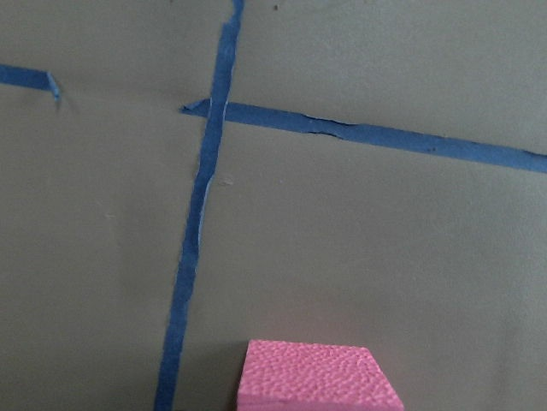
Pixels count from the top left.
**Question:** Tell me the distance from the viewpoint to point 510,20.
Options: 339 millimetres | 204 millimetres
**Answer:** 204 millimetres

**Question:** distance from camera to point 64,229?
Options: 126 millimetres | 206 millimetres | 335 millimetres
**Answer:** 206 millimetres

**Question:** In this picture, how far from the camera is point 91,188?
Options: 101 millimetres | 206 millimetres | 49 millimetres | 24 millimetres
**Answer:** 206 millimetres

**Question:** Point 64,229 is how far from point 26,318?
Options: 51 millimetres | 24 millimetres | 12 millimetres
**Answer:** 51 millimetres

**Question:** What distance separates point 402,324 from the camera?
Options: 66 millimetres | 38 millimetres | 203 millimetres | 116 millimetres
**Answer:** 203 millimetres

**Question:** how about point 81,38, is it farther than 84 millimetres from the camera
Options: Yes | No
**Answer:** Yes

